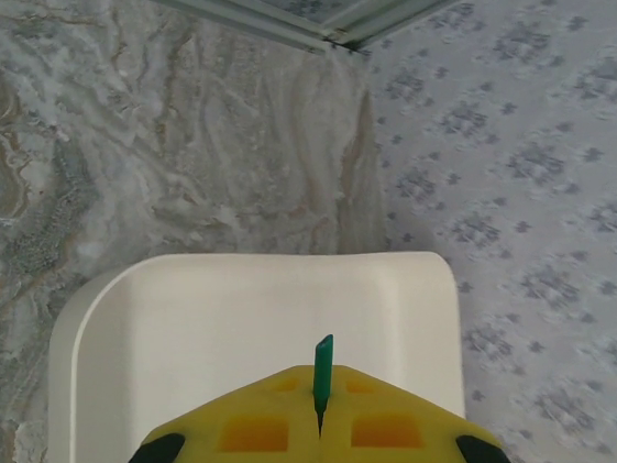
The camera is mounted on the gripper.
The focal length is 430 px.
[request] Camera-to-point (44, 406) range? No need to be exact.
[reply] I'd say 0.25 m.
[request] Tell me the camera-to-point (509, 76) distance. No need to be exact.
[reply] 0.41 m.
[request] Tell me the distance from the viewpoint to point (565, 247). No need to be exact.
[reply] Maybe 0.39 m.
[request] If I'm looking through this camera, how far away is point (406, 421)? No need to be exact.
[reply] It's roughly 0.07 m from the lens.
